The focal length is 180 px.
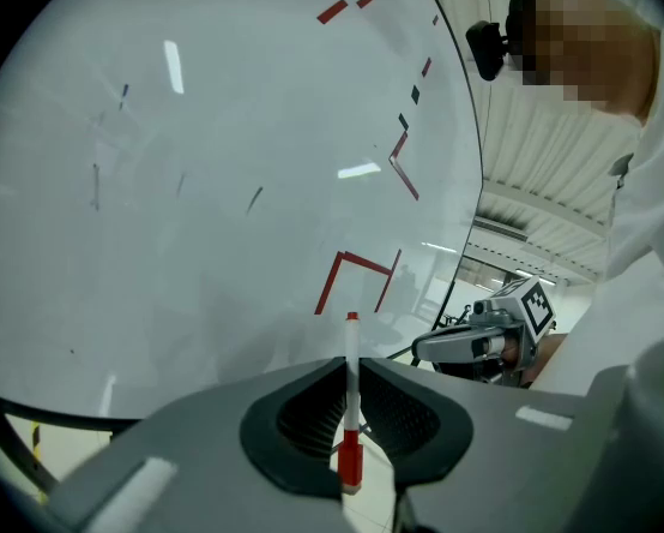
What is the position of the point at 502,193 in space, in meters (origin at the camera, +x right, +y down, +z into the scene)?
(2.433, -1.088, 1.848)

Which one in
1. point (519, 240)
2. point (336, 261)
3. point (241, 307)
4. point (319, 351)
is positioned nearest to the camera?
point (241, 307)

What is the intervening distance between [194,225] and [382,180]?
0.211 m

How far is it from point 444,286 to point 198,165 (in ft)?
2.661

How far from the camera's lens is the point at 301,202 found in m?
0.159

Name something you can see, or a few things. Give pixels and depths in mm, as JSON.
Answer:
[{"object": "whiteboard marker", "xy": [352, 382], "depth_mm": 103}]

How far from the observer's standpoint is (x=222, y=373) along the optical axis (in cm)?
15.2

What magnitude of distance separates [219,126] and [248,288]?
125 mm

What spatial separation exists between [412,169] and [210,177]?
0.278 m

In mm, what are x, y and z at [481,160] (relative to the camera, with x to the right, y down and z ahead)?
(677, -507, 605)

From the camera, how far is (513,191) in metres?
1.742

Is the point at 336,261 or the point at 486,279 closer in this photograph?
the point at 336,261

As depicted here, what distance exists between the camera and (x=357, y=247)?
22.8cm

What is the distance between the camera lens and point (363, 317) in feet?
0.963

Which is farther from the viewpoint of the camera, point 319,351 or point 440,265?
point 440,265

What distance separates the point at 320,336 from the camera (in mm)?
234

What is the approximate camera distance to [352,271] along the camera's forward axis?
0.237m

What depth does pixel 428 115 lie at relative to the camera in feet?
0.787
